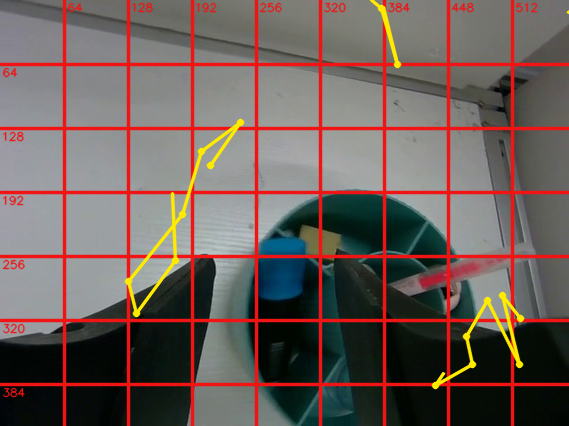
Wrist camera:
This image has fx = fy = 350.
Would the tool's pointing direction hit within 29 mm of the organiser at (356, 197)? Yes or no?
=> No
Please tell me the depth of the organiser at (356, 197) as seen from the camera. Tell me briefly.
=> It's roughly 229 mm from the lens.
